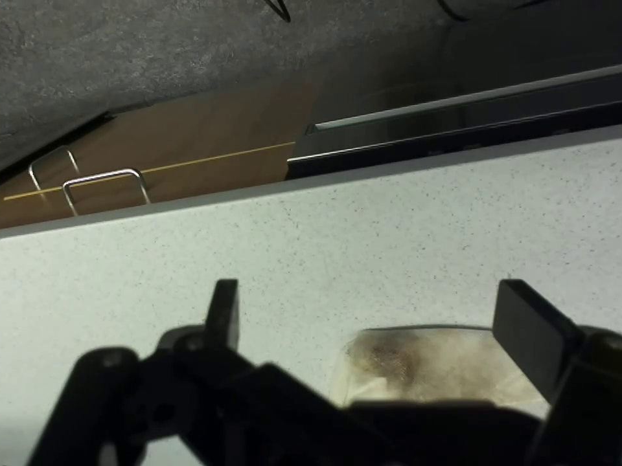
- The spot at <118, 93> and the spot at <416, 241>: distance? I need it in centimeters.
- 113.2 cm
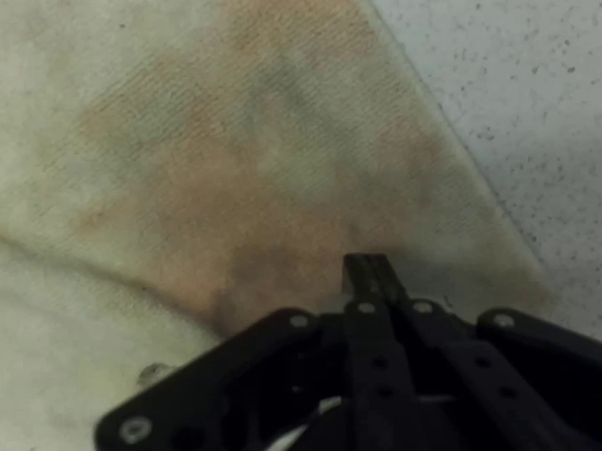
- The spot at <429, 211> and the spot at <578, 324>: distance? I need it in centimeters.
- 8.6 cm
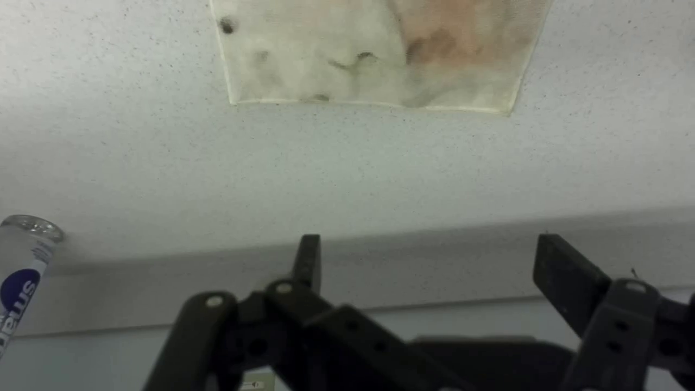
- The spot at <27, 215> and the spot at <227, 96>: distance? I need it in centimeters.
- 38.1 cm
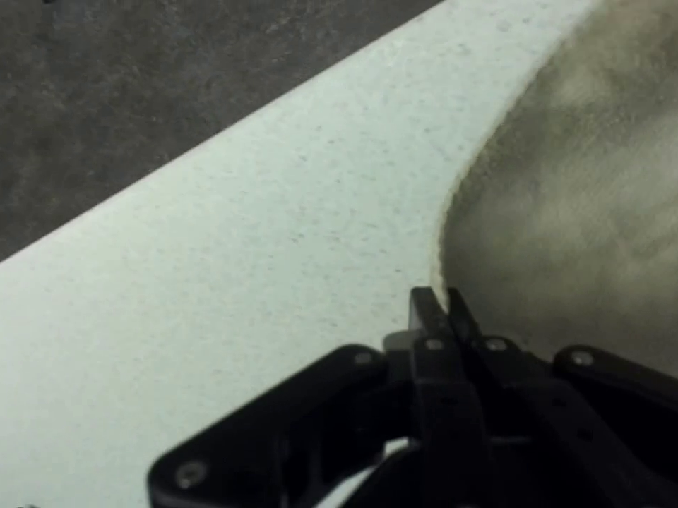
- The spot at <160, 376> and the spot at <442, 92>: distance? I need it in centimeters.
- 27.7 cm
